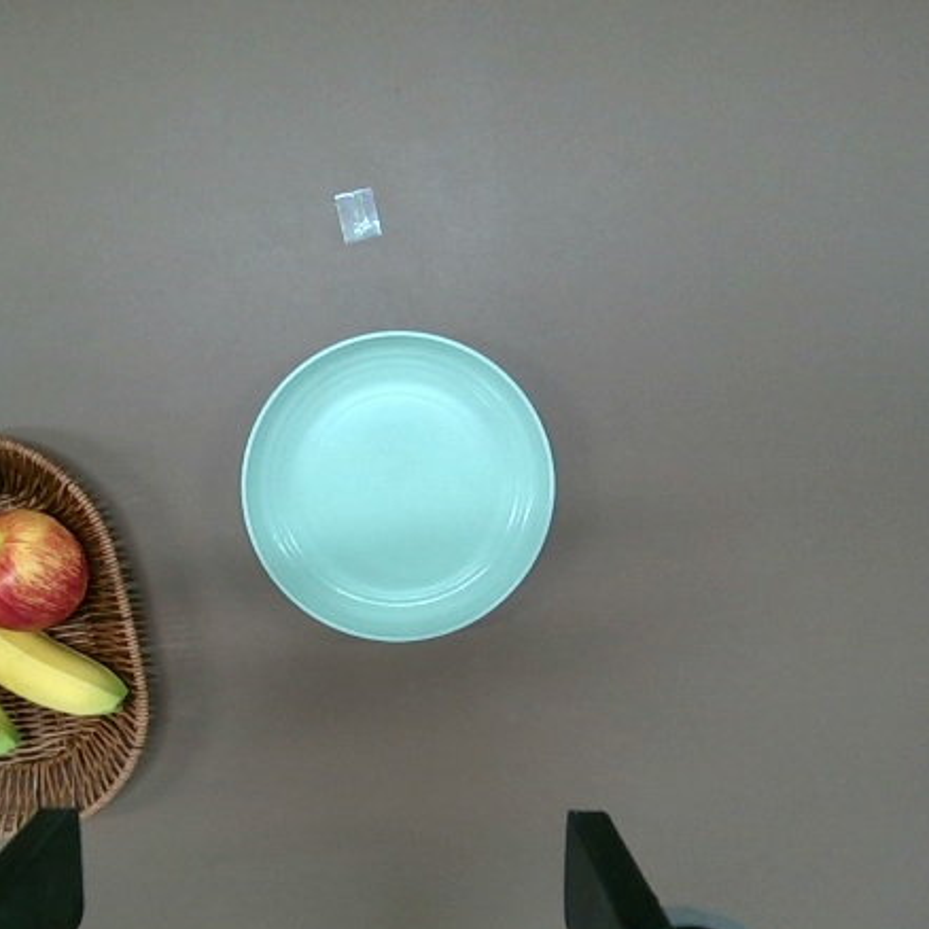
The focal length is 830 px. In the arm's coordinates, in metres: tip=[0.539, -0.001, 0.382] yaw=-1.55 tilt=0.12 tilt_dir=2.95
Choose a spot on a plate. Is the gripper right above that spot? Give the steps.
Plate: at (401, 482)
Where the gripper would land: (376, 493)
Error right in the image ≈ 0.017 m
Error up in the image ≈ 0.008 m
Image right, in the arm's axes = (cos(yaw), sin(yaw)) = (cos(-1.55), sin(-1.55)) = (0.021, -1.000)
Image up, in the arm's axes = (-sin(yaw), cos(yaw)) = (1.000, 0.021)
Move = error right * image right + error up * image up = 0.017 * (0.021, -1.000) + 0.008 * (1.000, 0.021) = (0.008, -0.017) m
Goal = tip + move = (0.539, -0.001) + (0.008, -0.017) = (0.547, -0.018) m
Distance to move = sqrt(0.008^2 + (-0.017)^2) = 0.019 m
Lined up (within 0.02 m)? 0.019 < 0.02, so yes
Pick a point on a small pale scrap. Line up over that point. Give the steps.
Small pale scrap: at (357, 215)
Where the gripper would land: (376, 493)
Error right in the image ≈ -0.007 m
Error up in the image ≈ 0.174 m
Image right, in the arm's axes = (cos(yaw), sin(yaw)) = (cos(-1.55), sin(-1.55)) = (0.021, -1.000)
Image up, in the arm's axes = (-sin(yaw), cos(yaw)) = (1.000, 0.021)
Move = error right * image right + error up * image up = -0.007 * (0.021, -1.000) + 0.174 * (1.000, 0.021) = (0.174, 0.011) m
Goal = tip + move = (0.539, -0.001) + (0.174, 0.011) = (0.713, 0.010) m
Distance to move = sqrt(0.174^2 + 0.011^2) = 0.174 m
Lined up to begin with (within 0.02 m)? 0.174 >= 0.02, so no
